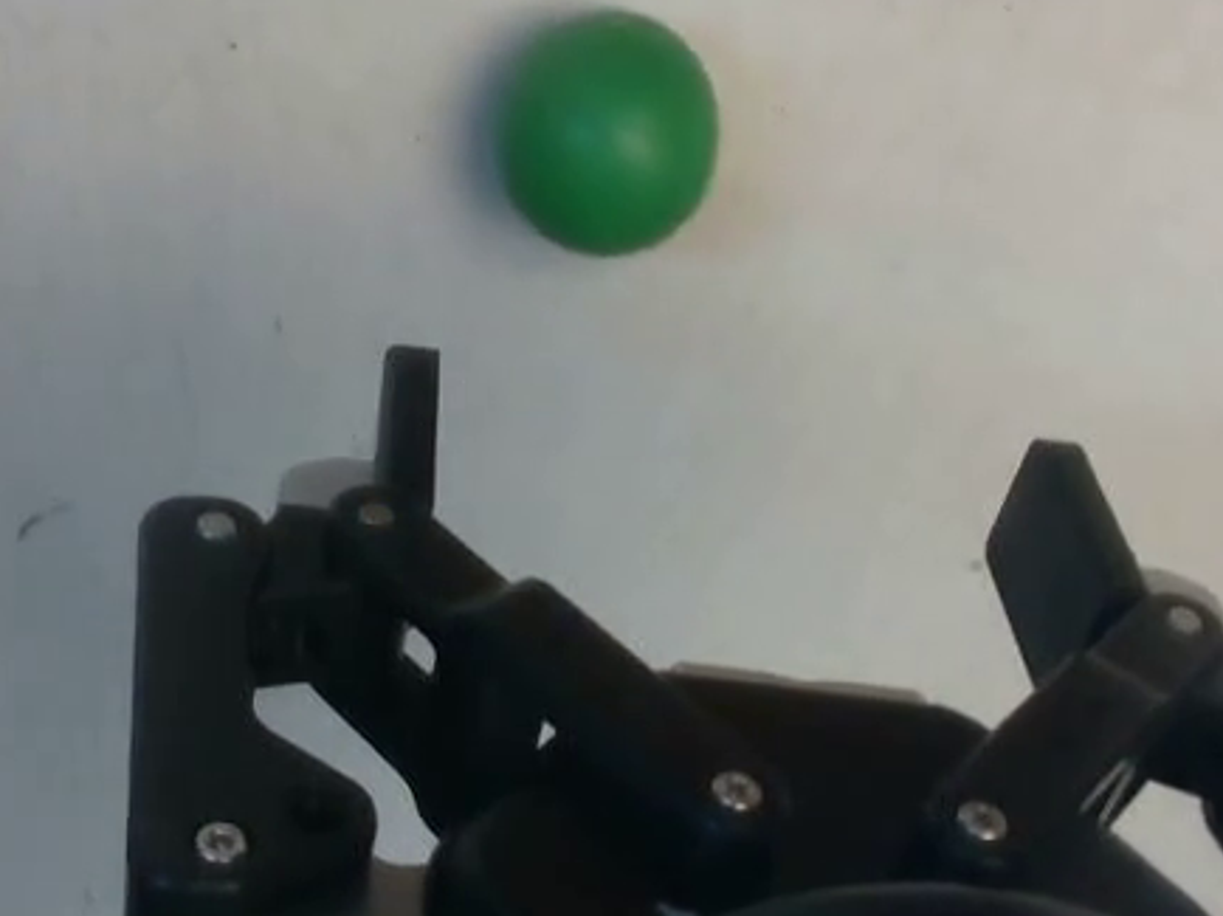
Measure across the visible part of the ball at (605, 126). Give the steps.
True size: about 4.3 cm
Edges: (518, 214), (685, 46)
Size in pixels = sqrt((685 - 518)^2 + (214 - 46)^2) = 237 px
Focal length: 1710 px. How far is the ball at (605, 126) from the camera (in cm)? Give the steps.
Depth = focal length * true size / size in pixels = 1710 * 4.3 / 237 = 31.0 cm
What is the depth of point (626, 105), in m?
0.312
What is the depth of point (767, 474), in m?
0.402
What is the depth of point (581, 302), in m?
0.375
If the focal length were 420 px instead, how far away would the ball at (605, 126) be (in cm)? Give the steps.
Depth = focal length * true size / size in pixels = 420 * 4.3 / 237 = 7.6 cm
